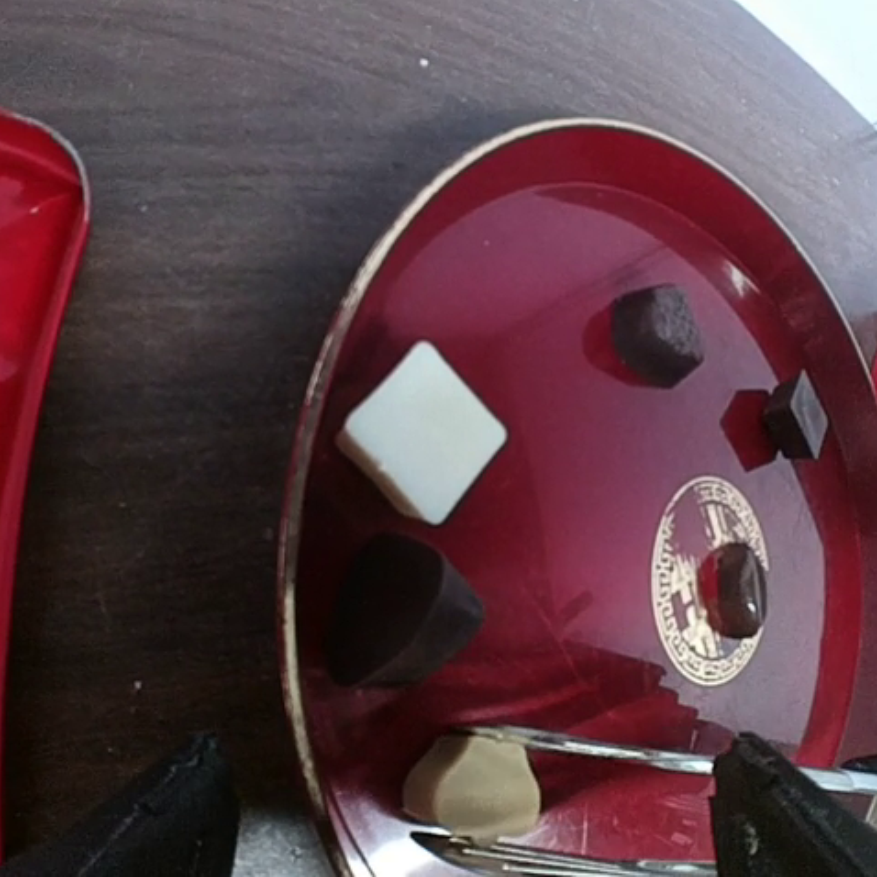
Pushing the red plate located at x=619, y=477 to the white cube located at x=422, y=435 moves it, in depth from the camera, closer
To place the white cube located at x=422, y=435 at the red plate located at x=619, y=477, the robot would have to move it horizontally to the right in the image.
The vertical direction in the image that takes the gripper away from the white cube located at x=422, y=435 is down.
